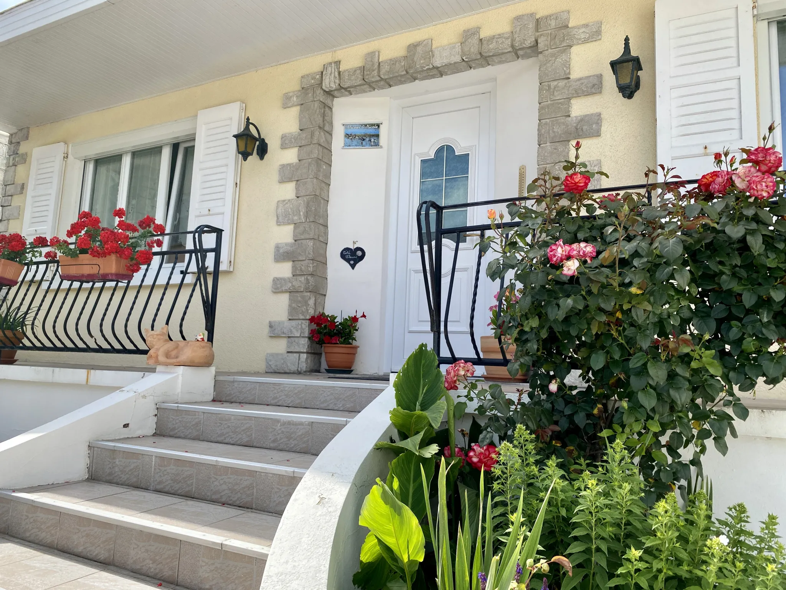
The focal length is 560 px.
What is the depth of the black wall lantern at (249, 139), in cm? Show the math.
Endpoints: (246, 117), (266, 153)
Physical size: about 33.9 cm
Size in the image = sqrt((266 - 246)^2 + (153 - 117)^2) = 41 px
Distance = focal length * physical size / size in the image = 560 * 33.9 / 41 = 463.0 cm
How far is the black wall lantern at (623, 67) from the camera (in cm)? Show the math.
Endpoints: (627, 35), (631, 98)
Physical size: about 36.6 cm
Size in the image = sqrt((631 - 627)^2 + (98 - 35)^2) = 63 px
Distance = focal length * physical size / size in the image = 560 * 36.6 / 63 = 325.3 cm
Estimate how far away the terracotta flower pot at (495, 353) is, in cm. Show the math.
Endpoints: (482, 376), (527, 376)
Physical size: about 25.1 cm
Size in the image = 527 - 482 = 45 px
Distance = focal length * physical size / size in the image = 560 * 25.1 / 45 = 312.4 cm
